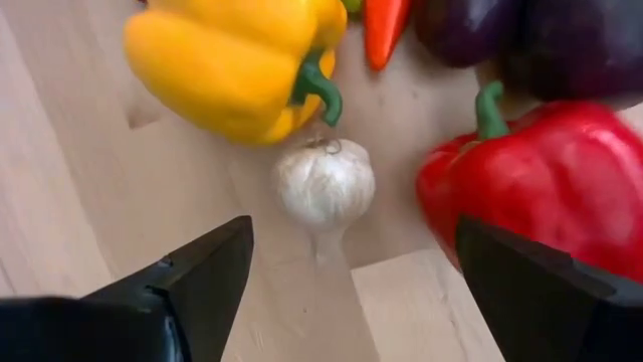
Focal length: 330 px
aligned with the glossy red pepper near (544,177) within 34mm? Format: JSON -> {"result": false}
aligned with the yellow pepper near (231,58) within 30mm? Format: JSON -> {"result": false}
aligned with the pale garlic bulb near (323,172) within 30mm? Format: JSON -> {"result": true}
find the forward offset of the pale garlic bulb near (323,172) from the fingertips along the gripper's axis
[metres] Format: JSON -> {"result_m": 0.038}
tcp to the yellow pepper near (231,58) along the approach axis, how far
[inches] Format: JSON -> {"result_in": 1.1}
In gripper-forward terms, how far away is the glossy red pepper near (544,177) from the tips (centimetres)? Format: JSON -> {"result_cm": 0.8}
